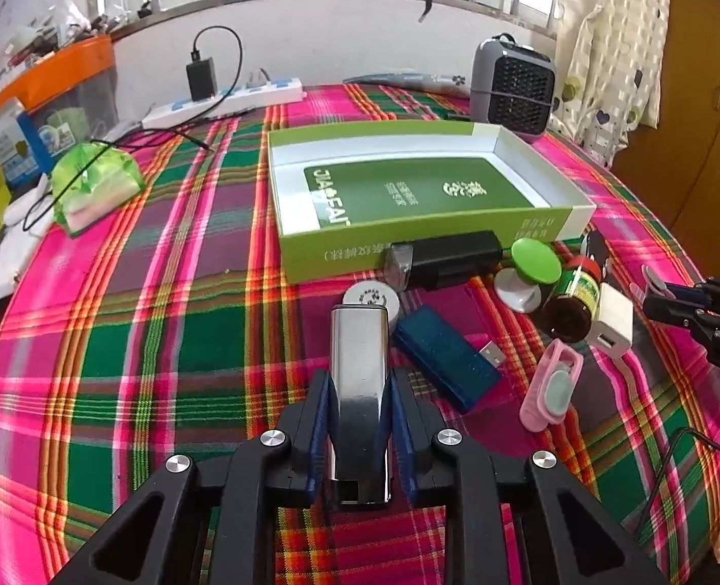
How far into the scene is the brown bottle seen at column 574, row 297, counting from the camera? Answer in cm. around 13.7 cm
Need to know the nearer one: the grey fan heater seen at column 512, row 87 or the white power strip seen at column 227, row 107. the grey fan heater
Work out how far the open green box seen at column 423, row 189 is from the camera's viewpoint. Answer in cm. around 24.0 cm
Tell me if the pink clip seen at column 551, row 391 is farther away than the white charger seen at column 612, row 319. no
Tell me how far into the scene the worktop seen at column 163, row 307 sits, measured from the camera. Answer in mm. around 160 mm
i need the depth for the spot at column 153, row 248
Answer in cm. around 19.3 cm
